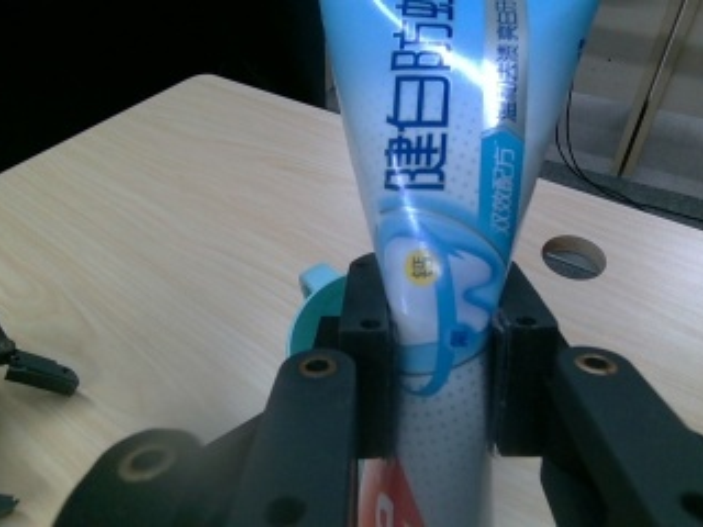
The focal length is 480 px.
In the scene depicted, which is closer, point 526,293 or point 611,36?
point 526,293

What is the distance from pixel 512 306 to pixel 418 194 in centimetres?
2.5

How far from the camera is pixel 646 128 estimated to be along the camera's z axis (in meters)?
1.327

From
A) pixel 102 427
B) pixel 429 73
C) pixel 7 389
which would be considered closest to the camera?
pixel 429 73

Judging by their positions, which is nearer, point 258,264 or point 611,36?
point 258,264

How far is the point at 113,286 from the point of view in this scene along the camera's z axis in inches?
15.80

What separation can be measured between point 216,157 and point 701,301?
46.7cm

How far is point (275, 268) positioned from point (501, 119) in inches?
13.02

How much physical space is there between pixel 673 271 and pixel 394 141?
0.363 metres

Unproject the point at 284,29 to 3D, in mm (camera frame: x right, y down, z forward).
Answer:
(-198, -702, 1444)

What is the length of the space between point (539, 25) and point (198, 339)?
32.5 centimetres

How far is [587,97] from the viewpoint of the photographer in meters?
1.366

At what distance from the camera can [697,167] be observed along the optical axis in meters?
1.398

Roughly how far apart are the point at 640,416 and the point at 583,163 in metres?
1.668

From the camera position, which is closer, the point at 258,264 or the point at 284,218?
the point at 258,264

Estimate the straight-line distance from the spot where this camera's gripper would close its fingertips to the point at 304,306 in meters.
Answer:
0.127

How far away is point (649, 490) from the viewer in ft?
0.153

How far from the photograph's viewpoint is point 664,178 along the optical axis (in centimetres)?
144.2

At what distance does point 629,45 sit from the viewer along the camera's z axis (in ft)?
3.951

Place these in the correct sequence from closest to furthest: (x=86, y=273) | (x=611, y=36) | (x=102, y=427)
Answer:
(x=102, y=427)
(x=86, y=273)
(x=611, y=36)

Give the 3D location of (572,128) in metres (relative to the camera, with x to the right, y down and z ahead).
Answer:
(0.701, -0.429, 1.460)

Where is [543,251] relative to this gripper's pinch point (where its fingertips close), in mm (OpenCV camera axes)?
(142, -16, 274)

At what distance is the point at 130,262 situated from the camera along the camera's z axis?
420 mm

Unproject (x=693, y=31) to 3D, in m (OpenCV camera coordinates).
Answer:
(0.840, -0.571, 1.103)

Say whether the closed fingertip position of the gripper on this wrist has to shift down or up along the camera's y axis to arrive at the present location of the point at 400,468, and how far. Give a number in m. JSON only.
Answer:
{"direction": "down", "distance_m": 0.030}

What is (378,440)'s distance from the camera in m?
0.081

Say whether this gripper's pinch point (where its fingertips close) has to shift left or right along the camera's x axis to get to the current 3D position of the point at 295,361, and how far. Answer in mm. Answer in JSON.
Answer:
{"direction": "left", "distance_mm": 26}
